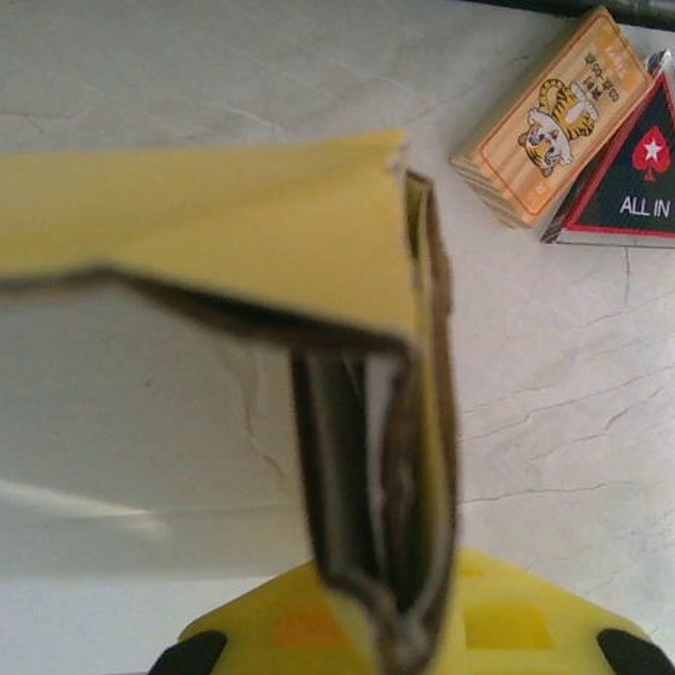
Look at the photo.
grip width for the box at (x=529, y=149): 3.0 centimetres
the box at (x=529, y=149) ↔ the black triangular token at (x=643, y=193) distance: 4.9 centimetres
real length of the box at (x=529, y=149): 6.1 centimetres
